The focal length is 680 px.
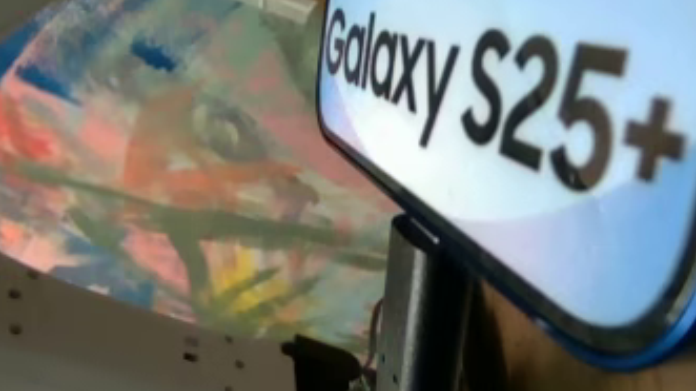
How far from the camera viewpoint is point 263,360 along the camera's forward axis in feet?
1.280

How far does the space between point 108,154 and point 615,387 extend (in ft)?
2.735

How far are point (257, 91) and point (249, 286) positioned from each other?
457 millimetres

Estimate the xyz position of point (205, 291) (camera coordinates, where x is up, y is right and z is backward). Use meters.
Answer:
(-0.176, -0.261, -1.276)

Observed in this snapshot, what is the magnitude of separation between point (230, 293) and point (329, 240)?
232mm

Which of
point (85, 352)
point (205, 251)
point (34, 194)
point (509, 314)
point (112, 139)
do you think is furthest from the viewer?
point (205, 251)

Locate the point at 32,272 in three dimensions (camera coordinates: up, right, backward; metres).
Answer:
(-0.037, -0.153, -0.341)

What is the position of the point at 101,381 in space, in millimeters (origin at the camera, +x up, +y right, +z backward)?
(-89, -117, -334)

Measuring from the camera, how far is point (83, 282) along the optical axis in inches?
48.75

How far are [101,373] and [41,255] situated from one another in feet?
3.074

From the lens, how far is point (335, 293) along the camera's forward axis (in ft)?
4.258

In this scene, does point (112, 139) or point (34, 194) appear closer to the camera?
point (112, 139)

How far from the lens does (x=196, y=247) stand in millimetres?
1180

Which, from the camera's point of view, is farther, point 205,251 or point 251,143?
point 205,251

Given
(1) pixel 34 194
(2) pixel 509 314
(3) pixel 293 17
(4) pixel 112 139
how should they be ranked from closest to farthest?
1. (2) pixel 509 314
2. (3) pixel 293 17
3. (4) pixel 112 139
4. (1) pixel 34 194

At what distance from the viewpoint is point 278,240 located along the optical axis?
3.871 feet

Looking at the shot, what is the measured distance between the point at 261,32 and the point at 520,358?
56.9cm

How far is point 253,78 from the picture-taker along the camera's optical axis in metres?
0.927

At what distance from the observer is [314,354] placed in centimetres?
41.4

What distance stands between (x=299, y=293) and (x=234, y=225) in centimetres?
22.0

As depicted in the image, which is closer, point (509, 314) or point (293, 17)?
point (509, 314)

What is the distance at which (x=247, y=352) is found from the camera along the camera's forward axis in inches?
15.22

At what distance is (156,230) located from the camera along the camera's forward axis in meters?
1.148
